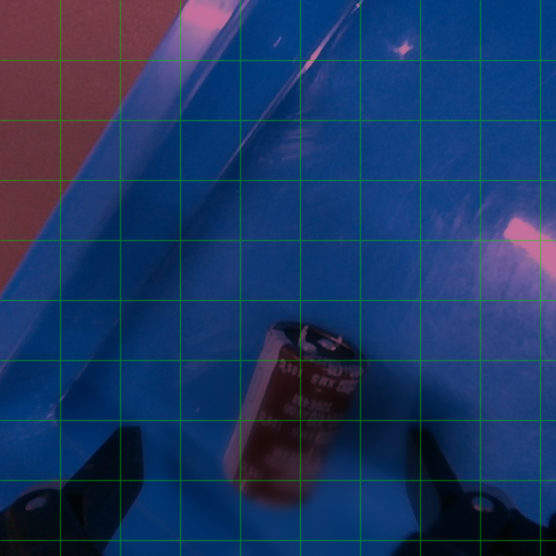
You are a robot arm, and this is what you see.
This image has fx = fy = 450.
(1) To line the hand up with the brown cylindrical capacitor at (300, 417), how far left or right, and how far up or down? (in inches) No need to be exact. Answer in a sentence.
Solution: To center the brown cylindrical capacitor at (300, 417) on the tool axis, the gripper moves 0 in to the right and 1 in up.
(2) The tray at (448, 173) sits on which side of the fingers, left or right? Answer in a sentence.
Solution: In this image, the tray at (448, 173) sits on the gripper's right.
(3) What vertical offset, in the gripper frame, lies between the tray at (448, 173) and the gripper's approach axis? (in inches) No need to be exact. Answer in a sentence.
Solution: In the end effector frame, the vertical misalignment between the approach axis and the tray at (448, 173) is 4 in up.
